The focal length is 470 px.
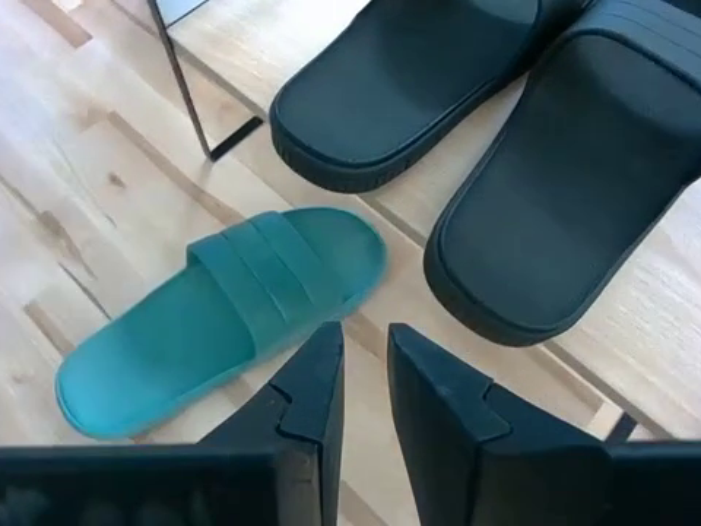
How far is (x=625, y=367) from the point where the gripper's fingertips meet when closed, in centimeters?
17.7

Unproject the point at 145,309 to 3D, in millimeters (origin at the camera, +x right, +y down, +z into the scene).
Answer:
(-156, 35, 356)

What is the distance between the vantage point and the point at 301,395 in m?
0.07

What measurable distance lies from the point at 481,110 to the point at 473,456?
0.841ft

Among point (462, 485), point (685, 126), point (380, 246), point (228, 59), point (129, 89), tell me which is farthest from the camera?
point (129, 89)

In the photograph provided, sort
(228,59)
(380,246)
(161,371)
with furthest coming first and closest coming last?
(380,246), (161,371), (228,59)

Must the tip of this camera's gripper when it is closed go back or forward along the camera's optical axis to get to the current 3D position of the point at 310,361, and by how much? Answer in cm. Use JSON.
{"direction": "back", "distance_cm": 2.7}

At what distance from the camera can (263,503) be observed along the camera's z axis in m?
0.04

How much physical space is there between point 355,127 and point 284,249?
13.9 cm

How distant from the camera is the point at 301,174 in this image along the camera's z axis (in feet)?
0.80

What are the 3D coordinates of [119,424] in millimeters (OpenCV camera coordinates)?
(-158, 110, 316)

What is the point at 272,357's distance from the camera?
1.202 feet

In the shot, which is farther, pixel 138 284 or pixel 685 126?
pixel 138 284

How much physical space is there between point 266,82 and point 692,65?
220mm

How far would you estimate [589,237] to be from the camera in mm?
228

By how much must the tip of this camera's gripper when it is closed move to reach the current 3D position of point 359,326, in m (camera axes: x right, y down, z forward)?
(0.001, 0.033, 0.273)

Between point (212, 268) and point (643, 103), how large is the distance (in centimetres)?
28.0

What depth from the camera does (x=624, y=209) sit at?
0.23 m

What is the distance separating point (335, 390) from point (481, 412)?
0.02 m

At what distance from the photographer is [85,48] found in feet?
1.61

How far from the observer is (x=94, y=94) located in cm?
46.7

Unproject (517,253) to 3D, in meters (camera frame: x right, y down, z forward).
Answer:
(0.076, -0.004, 0.221)

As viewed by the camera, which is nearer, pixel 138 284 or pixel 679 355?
pixel 679 355

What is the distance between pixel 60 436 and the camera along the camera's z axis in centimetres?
34.1

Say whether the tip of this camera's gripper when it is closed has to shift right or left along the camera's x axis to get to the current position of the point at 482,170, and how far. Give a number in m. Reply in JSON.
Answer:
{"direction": "right", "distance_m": 0.060}

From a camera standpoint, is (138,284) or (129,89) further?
(129,89)
